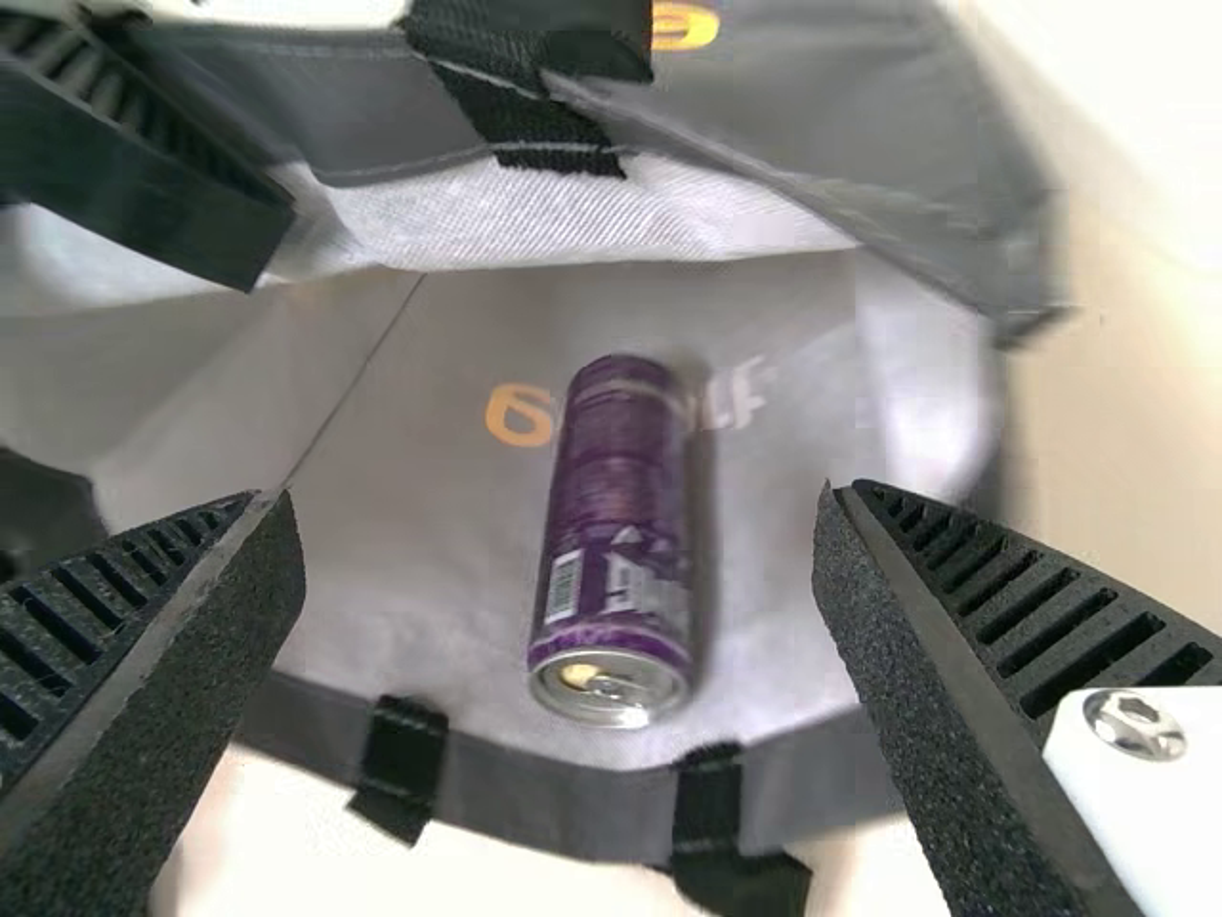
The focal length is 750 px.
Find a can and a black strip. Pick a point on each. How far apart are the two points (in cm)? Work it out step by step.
Can: at (608, 658), depth ≈ 26.3 cm
Black strip: at (405, 749), depth ≈ 25.7 cm
Difference in the image plane ≈ 7.6 cm
Depth difference = 26.3 − 25.7 = 0.6 cm
Distance = √(difference in the image plane² + depth difference²) = √(7.6² + 0.6²) = 7.6 cm
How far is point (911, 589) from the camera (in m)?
0.086
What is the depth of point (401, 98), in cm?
14.2
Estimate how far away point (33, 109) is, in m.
0.137
